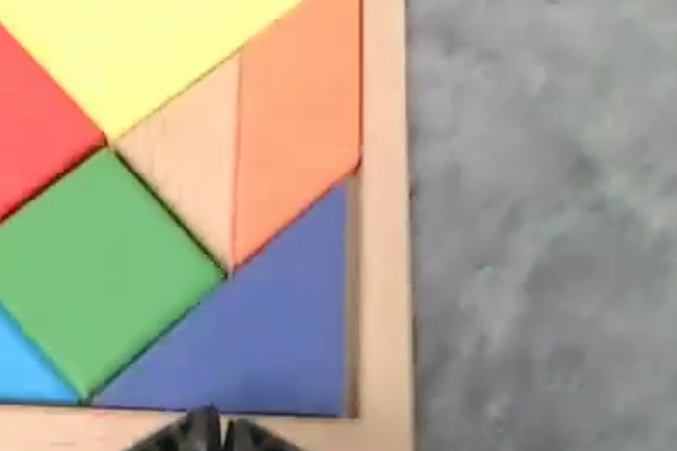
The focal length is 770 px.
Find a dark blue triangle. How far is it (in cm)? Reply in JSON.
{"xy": [259, 351], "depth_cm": 15.1}
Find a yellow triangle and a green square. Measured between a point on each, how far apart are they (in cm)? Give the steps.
Yellow triangle: pixel (125, 11), depth ≈ 16.0 cm
Green square: pixel (91, 265), depth ≈ 14.7 cm
Difference across the image ≈ 5.3 cm
Depth difference = 16.0 - 14.7 = 1.3 cm
Distance = √(difference across the image² + depth difference²) = √(5.3² + 1.3²) = 5.5 cm
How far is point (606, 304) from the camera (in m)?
0.168
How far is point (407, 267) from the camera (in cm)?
15.9
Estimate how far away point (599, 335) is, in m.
0.166
